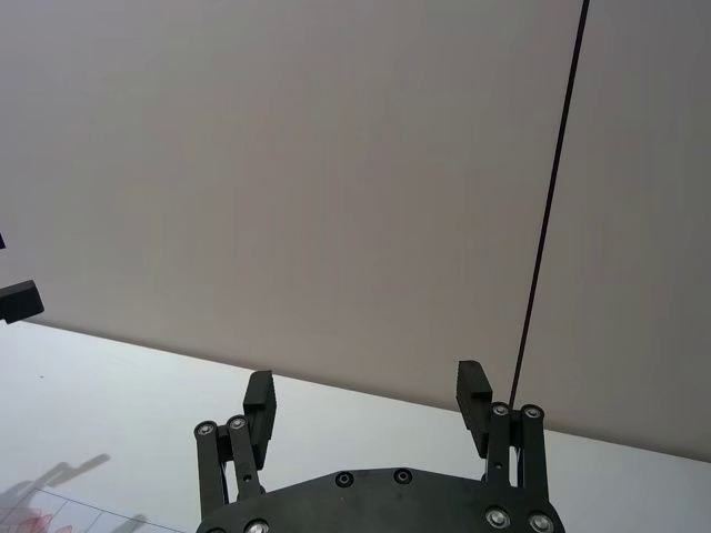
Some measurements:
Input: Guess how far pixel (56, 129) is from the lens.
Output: 47.9 cm
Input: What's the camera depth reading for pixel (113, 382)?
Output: 47.6 cm
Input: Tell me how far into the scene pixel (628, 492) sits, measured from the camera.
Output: 36.2 cm
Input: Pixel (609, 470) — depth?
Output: 38.2 cm
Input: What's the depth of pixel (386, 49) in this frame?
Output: 34.8 cm
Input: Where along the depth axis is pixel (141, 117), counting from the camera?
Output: 44.0 cm
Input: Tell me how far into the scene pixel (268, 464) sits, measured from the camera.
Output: 38.9 cm
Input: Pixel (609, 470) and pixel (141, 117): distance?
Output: 55.4 cm
